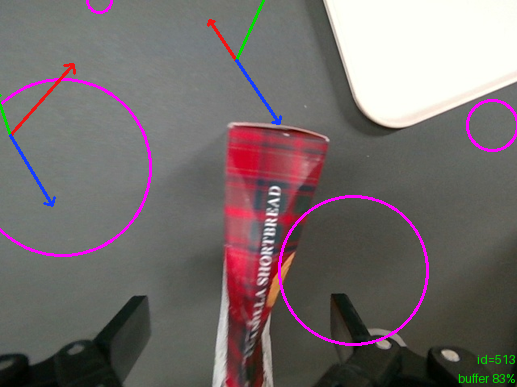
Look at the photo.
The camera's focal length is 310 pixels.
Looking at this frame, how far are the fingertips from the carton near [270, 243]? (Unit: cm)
5.5 centimeters

